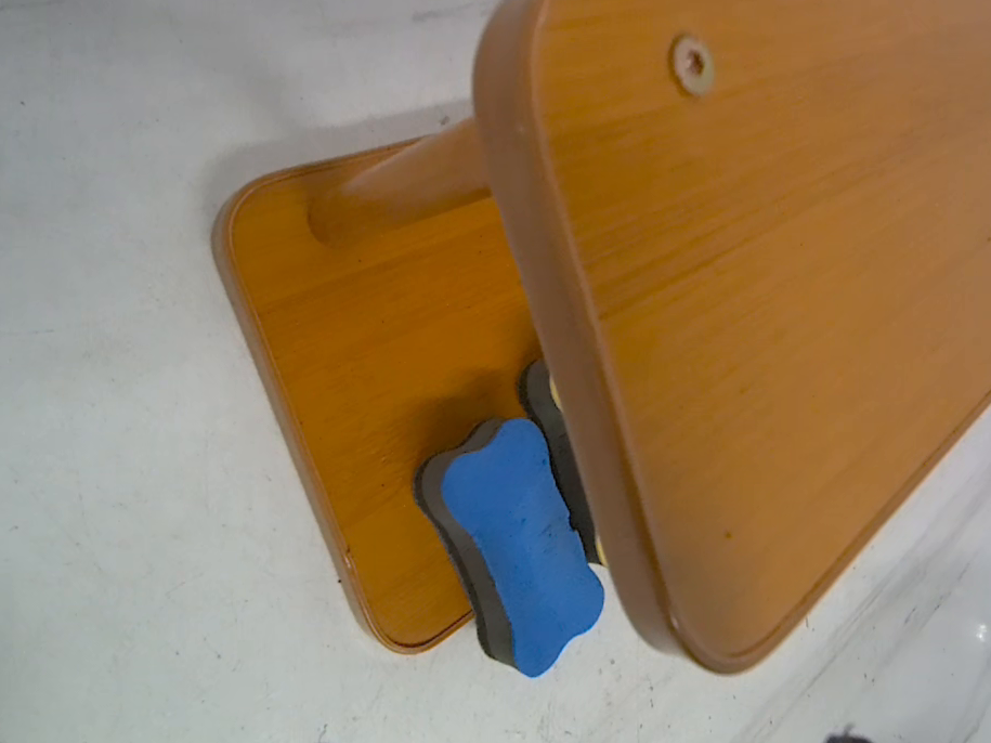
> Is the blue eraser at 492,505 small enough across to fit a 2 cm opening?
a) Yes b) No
b
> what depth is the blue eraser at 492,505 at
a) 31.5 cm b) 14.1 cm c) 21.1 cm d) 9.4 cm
c
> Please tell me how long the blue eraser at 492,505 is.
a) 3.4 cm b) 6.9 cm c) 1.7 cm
b
